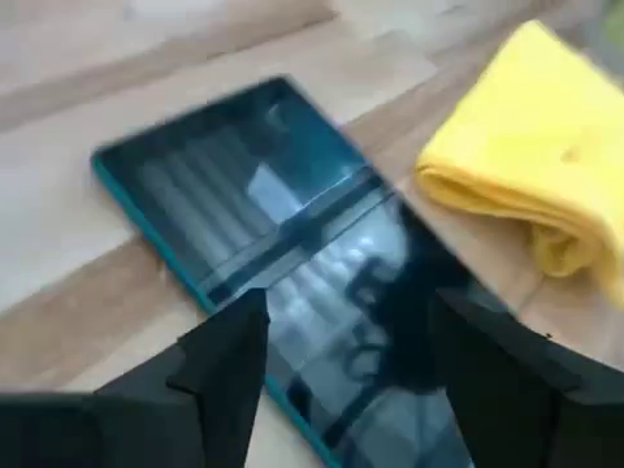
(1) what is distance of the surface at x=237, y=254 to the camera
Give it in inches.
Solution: 7in.
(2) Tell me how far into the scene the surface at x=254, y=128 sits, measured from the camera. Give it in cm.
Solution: 22cm.
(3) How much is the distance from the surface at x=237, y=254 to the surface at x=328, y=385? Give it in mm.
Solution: 67mm.
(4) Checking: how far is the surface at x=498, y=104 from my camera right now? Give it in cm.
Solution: 27cm.
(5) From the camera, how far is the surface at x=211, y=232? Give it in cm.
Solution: 19cm.
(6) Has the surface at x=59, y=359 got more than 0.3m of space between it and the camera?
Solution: No.
